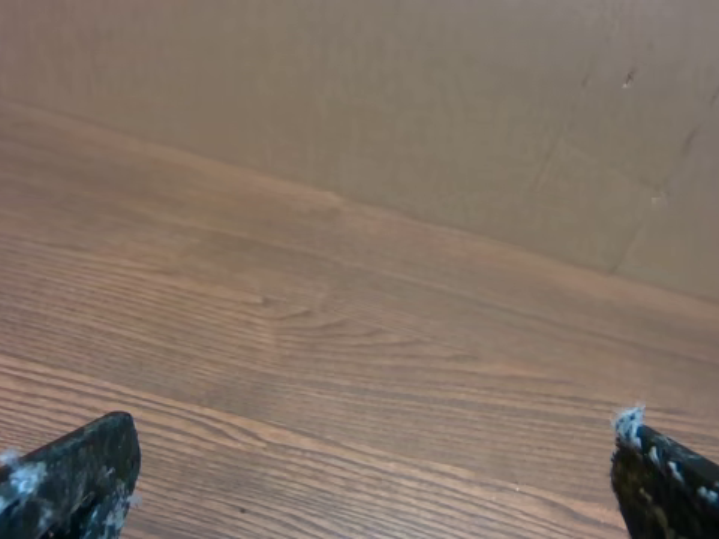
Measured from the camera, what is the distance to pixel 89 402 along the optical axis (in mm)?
283

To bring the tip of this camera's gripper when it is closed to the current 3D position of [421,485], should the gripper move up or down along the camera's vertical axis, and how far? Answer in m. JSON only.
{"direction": "down", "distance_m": 0.095}

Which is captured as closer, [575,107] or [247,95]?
[575,107]

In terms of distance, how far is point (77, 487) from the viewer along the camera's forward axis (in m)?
0.078

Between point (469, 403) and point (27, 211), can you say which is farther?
point (27, 211)

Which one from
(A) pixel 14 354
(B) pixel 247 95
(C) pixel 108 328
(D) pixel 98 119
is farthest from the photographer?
(D) pixel 98 119

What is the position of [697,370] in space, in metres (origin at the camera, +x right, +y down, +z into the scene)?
(0.341, 0.102, 0.471)

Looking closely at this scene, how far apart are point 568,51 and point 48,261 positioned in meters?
0.534

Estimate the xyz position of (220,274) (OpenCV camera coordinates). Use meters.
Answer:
(-0.116, 0.004, 0.417)

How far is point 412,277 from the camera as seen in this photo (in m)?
0.490

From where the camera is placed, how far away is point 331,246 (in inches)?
19.85

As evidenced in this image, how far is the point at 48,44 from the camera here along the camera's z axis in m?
0.587

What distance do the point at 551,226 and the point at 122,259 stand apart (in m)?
0.489

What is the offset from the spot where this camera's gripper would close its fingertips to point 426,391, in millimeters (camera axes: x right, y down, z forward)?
(46, 56, 261)

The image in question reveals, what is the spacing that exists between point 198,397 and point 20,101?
540 millimetres

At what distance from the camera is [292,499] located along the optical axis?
26.1 centimetres

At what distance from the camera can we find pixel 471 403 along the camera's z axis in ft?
1.169

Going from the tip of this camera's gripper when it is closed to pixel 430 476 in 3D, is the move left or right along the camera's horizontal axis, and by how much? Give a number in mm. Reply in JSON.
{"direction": "right", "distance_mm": 40}

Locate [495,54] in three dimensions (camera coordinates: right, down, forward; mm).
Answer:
(150, -236, 527)

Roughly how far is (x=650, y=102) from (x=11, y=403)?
63.3 centimetres

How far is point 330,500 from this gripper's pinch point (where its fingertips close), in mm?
195

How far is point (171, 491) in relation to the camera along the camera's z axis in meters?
0.250

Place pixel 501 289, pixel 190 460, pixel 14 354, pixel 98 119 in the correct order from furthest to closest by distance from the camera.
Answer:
pixel 98 119
pixel 501 289
pixel 14 354
pixel 190 460

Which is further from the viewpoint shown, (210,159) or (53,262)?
(210,159)

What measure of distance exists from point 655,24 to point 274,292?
18.80 inches

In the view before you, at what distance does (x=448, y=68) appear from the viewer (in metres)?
0.540
